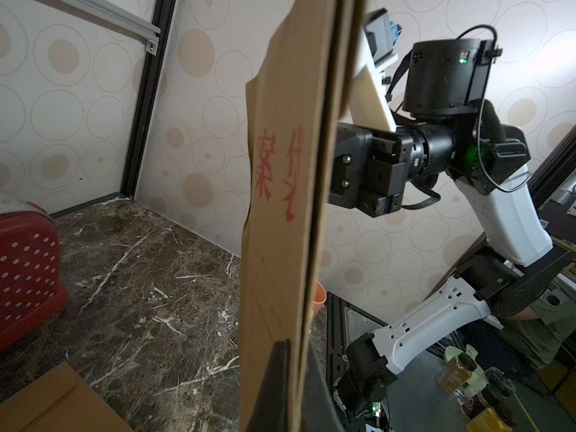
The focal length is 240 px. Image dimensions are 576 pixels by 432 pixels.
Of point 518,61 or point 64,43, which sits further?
point 518,61

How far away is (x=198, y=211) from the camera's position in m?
0.798

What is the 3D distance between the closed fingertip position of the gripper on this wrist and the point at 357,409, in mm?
502

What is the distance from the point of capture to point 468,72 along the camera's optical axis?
209 mm

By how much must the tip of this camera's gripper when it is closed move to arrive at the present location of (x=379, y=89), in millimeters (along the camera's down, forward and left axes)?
(-149, 103, -75)

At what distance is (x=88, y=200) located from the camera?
68.2 cm

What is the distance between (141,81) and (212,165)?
0.275 m

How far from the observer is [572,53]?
50.9cm

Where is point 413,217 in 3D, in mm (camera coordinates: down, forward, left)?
(4, 683, -357)

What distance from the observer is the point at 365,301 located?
794 mm

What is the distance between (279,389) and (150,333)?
48.1 cm

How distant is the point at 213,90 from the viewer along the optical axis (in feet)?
2.202

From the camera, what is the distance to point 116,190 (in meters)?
0.770

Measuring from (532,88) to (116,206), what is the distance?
1.078 m

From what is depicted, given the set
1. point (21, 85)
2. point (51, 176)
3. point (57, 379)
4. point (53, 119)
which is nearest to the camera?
point (57, 379)

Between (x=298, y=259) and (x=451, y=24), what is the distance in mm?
718

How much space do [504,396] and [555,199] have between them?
0.478 m

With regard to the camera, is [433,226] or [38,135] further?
[433,226]

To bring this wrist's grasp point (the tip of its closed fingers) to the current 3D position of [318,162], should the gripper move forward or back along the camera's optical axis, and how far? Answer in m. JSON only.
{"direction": "back", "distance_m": 0.029}

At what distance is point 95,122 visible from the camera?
1.981ft

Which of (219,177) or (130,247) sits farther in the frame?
(219,177)

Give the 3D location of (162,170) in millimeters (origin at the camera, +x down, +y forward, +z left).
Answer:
(-136, 776, 397)

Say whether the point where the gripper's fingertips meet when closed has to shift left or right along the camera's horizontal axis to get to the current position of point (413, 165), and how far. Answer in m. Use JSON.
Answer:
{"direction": "right", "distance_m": 0.122}

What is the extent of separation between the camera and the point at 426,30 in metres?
0.545

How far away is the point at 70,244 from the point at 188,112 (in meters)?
0.422

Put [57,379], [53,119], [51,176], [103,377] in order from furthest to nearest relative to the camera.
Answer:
[51,176], [53,119], [103,377], [57,379]

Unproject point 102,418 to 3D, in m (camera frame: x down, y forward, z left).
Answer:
(0.256, 0.329, 0.250)
